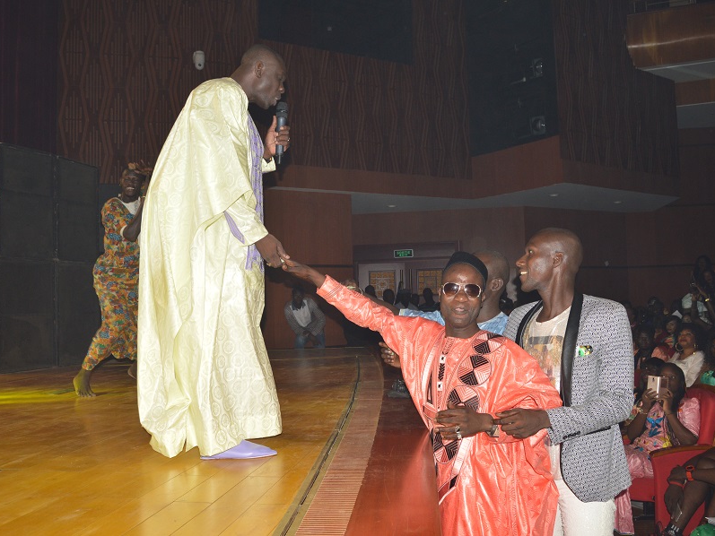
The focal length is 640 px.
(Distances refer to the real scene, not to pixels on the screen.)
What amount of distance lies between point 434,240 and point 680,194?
4454 mm

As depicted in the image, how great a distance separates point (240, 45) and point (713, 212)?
981 centimetres

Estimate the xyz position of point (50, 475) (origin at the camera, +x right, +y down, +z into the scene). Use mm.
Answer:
(-1102, 746, 2294)

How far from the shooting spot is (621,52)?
1031cm

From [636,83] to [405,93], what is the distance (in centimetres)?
377

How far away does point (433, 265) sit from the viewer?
1293cm

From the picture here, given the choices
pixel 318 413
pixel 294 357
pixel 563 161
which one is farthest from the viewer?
pixel 563 161

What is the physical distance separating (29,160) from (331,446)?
5.08 meters

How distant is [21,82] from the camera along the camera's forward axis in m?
7.68

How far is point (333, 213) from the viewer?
35.2 feet

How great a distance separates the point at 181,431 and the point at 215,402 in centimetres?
22

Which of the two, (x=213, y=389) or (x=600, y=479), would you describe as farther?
(x=213, y=389)

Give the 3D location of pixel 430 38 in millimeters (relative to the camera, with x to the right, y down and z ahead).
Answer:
(1214, -3848, 10698)

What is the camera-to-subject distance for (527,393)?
5.74 ft

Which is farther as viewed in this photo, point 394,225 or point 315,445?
point 394,225

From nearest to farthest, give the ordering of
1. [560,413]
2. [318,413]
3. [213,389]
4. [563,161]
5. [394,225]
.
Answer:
1. [560,413]
2. [213,389]
3. [318,413]
4. [563,161]
5. [394,225]

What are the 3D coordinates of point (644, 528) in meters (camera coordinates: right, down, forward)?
(1.54, 1.40, 3.43)

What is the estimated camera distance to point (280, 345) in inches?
401

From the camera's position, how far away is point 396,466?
2356 mm

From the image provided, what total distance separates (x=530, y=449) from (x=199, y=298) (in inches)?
54.4

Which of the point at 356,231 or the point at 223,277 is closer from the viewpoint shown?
the point at 223,277

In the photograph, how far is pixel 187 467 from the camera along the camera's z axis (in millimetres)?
2407

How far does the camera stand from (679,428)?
126 inches
